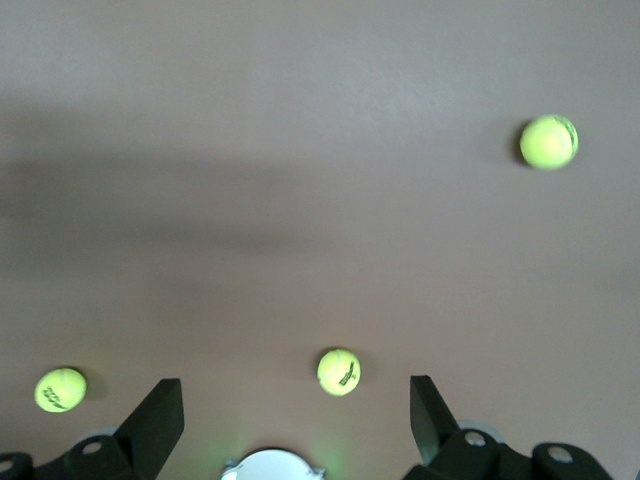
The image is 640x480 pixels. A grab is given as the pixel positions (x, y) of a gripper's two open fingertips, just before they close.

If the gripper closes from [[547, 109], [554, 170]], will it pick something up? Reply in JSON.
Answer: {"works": true}

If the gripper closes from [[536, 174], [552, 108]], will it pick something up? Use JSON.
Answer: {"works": true}

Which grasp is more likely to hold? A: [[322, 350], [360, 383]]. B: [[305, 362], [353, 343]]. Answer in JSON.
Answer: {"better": "A", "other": "slips"}

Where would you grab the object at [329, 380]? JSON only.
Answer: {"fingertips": [[312, 370], [365, 368]]}

